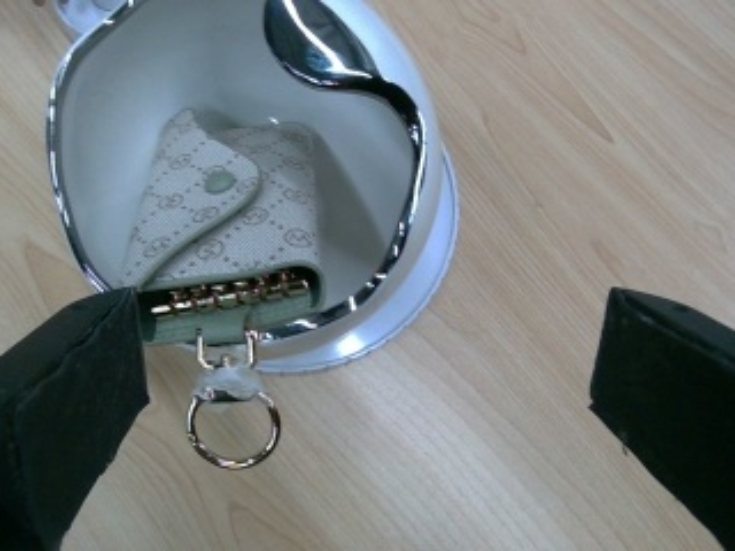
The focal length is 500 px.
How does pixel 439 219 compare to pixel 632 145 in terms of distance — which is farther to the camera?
pixel 632 145

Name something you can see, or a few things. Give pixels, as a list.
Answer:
- dangling ring (198, 430)

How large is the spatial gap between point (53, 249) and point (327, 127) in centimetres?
14.2

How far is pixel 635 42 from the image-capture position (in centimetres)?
31.8

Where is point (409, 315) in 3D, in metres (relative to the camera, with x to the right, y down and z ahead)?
(0.019, 0.018, 0.232)

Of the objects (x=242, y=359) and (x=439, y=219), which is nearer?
(x=242, y=359)

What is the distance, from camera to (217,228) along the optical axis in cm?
15.5

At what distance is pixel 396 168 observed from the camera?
164mm

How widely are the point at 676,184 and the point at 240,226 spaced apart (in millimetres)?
258

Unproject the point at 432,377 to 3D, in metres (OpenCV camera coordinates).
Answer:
(0.031, 0.049, 0.242)

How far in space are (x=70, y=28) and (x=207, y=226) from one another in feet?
0.577

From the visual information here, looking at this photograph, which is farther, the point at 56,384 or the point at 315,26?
the point at 315,26

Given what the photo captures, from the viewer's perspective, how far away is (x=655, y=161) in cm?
29.7

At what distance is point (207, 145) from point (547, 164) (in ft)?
0.619

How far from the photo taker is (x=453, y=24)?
29.8cm

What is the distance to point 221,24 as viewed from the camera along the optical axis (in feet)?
0.627

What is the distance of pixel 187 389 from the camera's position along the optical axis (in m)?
0.221

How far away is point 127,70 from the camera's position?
18.1 centimetres
